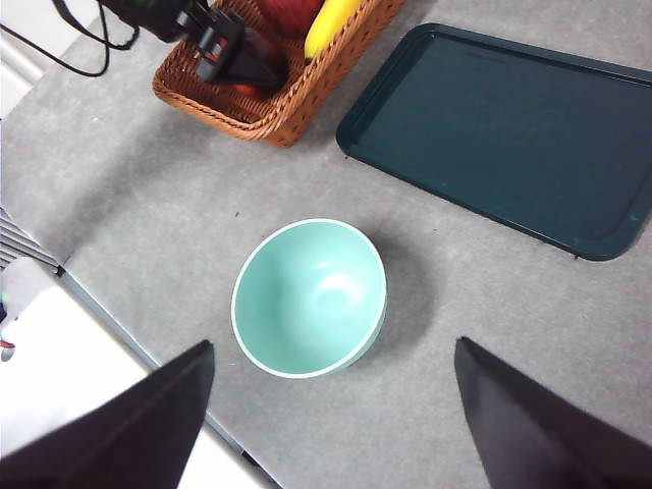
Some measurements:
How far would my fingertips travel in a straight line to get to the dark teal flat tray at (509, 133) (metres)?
0.324

